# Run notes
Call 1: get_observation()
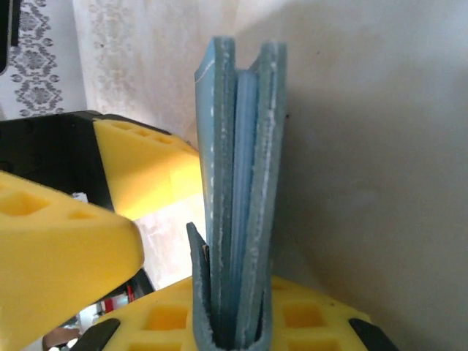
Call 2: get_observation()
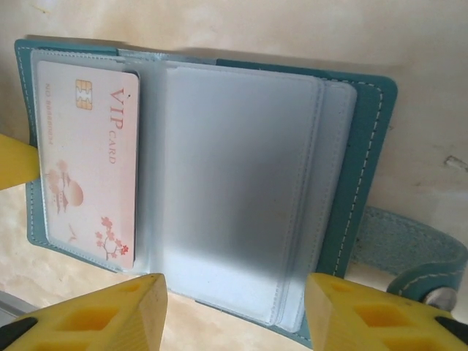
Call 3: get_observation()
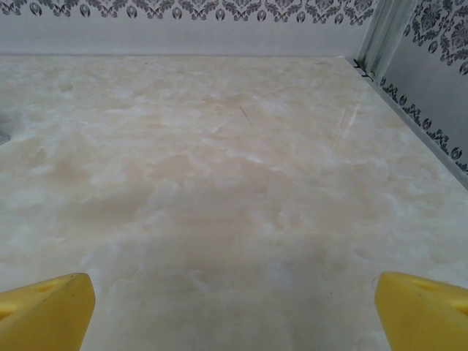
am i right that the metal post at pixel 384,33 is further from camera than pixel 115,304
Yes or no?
Yes
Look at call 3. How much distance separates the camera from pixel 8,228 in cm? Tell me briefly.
Estimated at 19.2 centimeters.
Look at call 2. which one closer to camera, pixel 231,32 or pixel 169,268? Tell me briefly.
Pixel 231,32, it seems.
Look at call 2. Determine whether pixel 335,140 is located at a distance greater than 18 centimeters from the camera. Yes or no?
No
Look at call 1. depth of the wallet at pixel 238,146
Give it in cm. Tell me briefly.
Estimated at 5.5 centimeters.
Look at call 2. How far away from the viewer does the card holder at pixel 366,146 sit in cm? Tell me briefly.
Depth: 9.4 centimeters.
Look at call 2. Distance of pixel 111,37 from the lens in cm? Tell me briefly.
Looks like 11.9 centimeters.
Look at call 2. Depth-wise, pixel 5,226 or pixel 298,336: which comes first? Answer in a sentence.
That's pixel 298,336.
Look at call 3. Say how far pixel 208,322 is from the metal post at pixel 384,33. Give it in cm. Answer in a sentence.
It comes to 47.3 centimeters.
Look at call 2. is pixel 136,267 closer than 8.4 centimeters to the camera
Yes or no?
No
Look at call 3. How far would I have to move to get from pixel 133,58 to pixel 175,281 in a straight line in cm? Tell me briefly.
Roughly 31.9 centimeters in a straight line.
